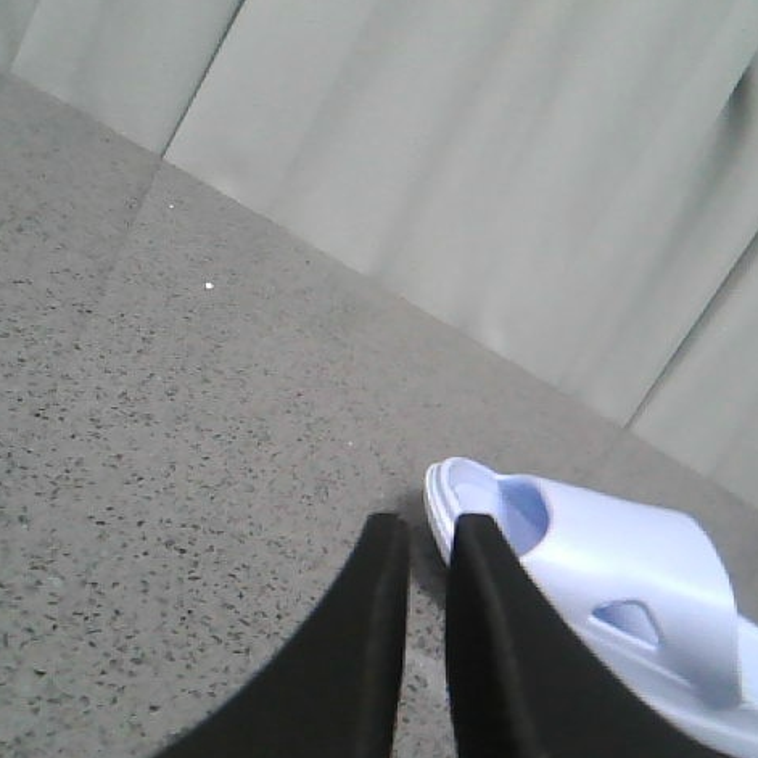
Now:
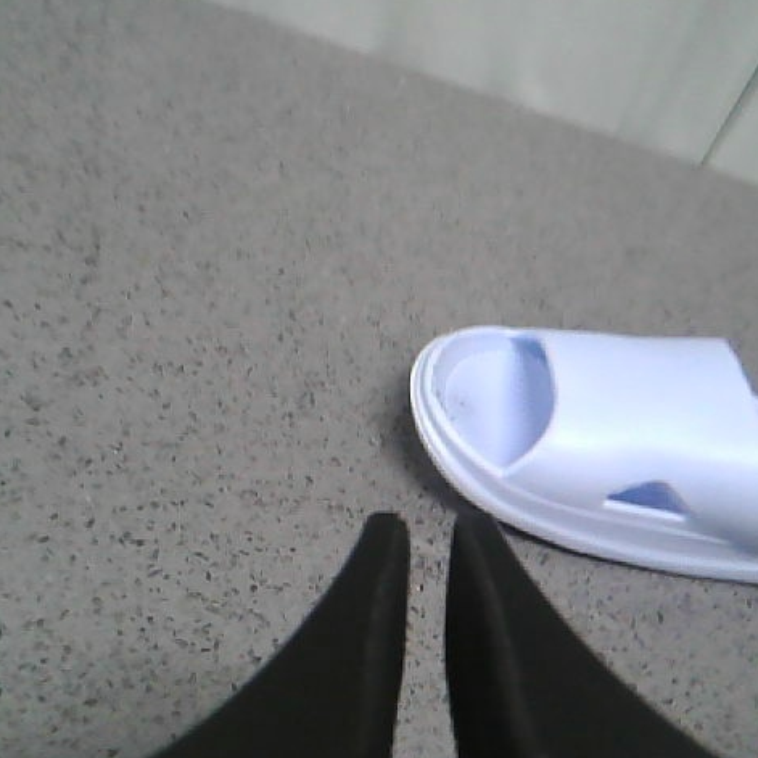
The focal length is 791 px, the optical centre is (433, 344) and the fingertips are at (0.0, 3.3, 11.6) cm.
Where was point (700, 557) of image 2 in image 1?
[666, 699]
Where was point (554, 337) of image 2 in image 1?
[545, 481]
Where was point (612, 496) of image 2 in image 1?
[596, 611]
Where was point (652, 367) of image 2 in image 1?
[628, 518]
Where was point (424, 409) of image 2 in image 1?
[438, 496]
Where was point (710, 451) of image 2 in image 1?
[682, 584]
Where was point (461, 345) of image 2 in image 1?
[463, 470]
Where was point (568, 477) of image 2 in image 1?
[558, 586]
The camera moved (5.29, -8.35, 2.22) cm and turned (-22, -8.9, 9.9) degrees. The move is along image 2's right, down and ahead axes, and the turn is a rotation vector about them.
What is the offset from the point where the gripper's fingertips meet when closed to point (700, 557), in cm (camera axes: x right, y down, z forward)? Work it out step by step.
Same point in image 1: (666, 699)
Lens distortion: small
Without the rotation = (666, 699) rotated by (22, 8.9, -9.9) degrees = (814, 332)
Shift in y = 332 - 557 = -225 px
Pixels from centre = 332 - 344 = -12 px
Depth = (focal length * move down - pixels from centre * move ahead) / shift = (791 * (-8.35) - (-12) * 2.22) / (-225) = (-6604.85 - (-26.64)) / (-225) = -6578.21 / (-225) = 29.2 cm
Right of the camera = (x - centre x) * depth / focal length = (700 - 433) * 29.2 / 791 = 9.9 cm
Down from the camera = (y - centre y) * depth / focal length = (557 - 344) * 29.2 / 791 = 7.9 cm
Offset = (right, down, depth) - fingertips = (9.9, 7.9, 29.2) - (0.0, 3.3, 11.6) = (9.9, 4.6, 17.6) cm
Would closing now pinch that exact spot? no
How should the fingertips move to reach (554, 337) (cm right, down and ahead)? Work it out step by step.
Same point in image 1: (545, 481)
Lens distortion: small
Without the rotation = (545, 481) rotated by (22, 8.9, -9.9) degrees = (674, 140)
Shift in y = 140 - 337 = -197 px
Pixels from centre = 140 - 344 = -204 px
Depth = (focal length * move down - pixels from centre * move ahead) / shift = (791 * (-8.35) - (-204) * 2.22) / (-197) = (-6604.85 - (-452.88)) / (-197) = -6151.97 / (-197) = 31.2 cm
Right of the camera = (x - centre x) * depth / focal length = (554 - 433) * 31.2 / 791 = 4.8 cm
Down from the camera = (y - centre y) * depth / focal length = (337 - 344) * 31.2 / 791 = -0.3 cm
Offset = (right, down, depth) - fingertips = (4.8, -0.3, 31.2) - (0.0, 3.3, 11.6) = (4.8, -3.6, 19.6) cm
Would closing now pinch that exact spot? no
